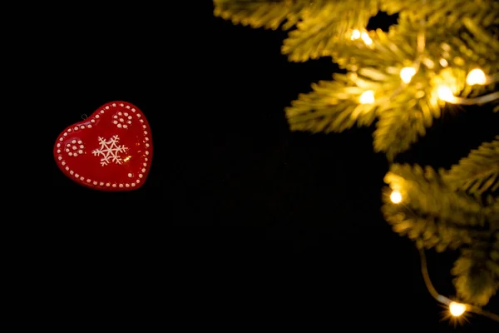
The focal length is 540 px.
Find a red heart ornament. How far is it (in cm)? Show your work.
Pixel: (107, 148)
Opposite edges: (57, 165), (150, 134)
Span in the image = sqrt((150 - 57)**2 + (165 - 134)**2) = 98 px
True span ~ 7.0 cm
Depth = focal length * true span / span in the image = 540 * 7.0 / 98 = 38.6 cm
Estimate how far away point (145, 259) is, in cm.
42.5
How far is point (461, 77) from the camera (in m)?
0.25
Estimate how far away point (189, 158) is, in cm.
41.8
